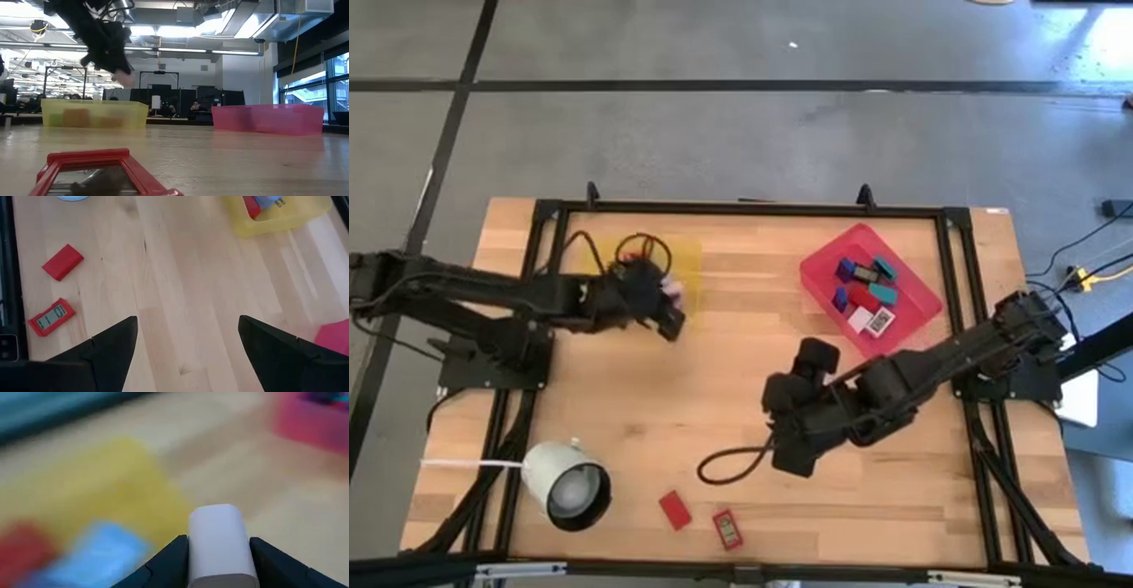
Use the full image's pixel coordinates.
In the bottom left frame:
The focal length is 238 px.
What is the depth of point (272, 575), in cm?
7.8
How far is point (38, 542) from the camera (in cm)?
21.0
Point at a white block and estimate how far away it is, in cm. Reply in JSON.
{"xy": [215, 536], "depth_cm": 9.4}
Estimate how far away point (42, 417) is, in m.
0.297
